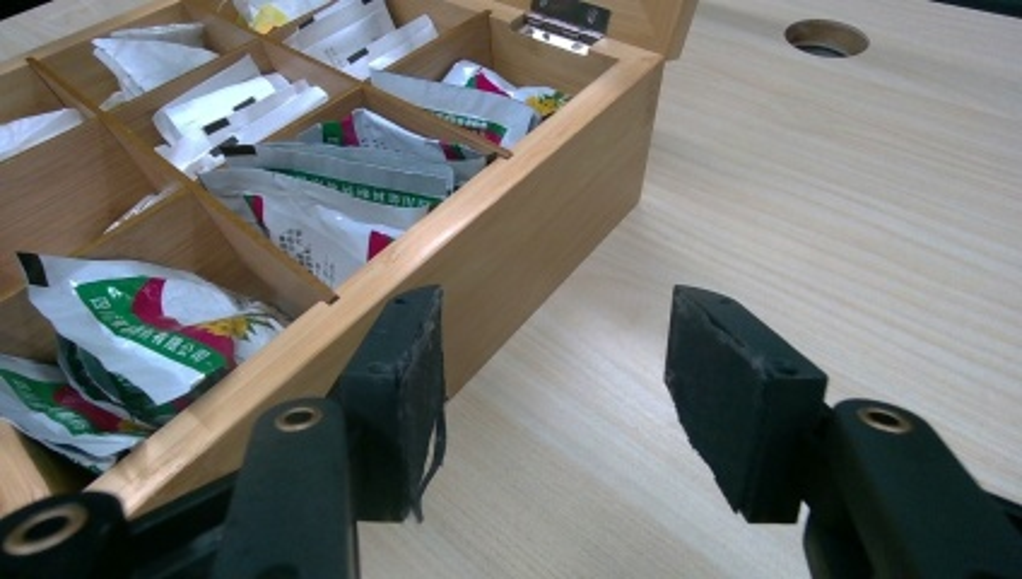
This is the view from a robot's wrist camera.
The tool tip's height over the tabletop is 3.4 in.
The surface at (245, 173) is 3.1 in above the tabletop.
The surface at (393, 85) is 3.0 in above the tabletop.
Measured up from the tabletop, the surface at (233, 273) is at 1.6 in.
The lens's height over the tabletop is 7.0 in.
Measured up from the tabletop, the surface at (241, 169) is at 3.1 in.
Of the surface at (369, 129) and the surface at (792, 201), the surface at (369, 129) is higher.
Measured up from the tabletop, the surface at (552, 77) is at 2.3 in.
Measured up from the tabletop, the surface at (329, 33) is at 2.6 in.
